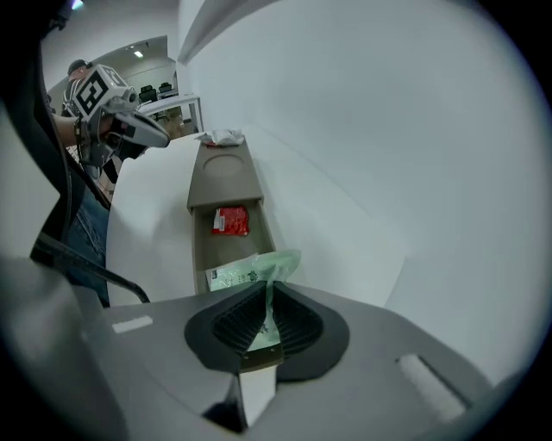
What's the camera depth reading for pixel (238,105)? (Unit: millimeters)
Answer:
Estimated at 621 millimetres.
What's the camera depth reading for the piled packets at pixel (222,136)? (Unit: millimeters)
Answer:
Estimated at 258 millimetres.
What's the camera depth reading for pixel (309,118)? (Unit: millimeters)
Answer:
Estimated at 343 millimetres.
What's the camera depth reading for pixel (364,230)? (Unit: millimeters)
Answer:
Estimated at 284 millimetres.
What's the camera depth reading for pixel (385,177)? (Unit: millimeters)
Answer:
Estimated at 249 millimetres.
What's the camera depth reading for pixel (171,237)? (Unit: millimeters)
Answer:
Estimated at 205 millimetres.
